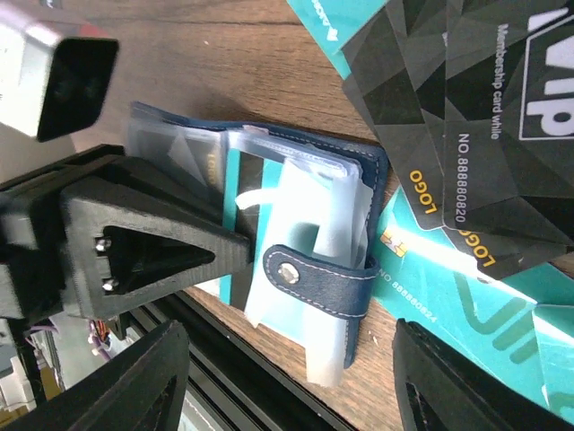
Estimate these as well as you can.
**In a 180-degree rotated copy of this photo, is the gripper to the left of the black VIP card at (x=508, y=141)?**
no

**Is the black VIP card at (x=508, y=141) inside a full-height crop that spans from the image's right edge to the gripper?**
yes

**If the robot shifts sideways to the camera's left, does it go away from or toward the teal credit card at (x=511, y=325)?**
away from

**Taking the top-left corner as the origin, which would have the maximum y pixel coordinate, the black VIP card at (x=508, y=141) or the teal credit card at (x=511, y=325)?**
the teal credit card

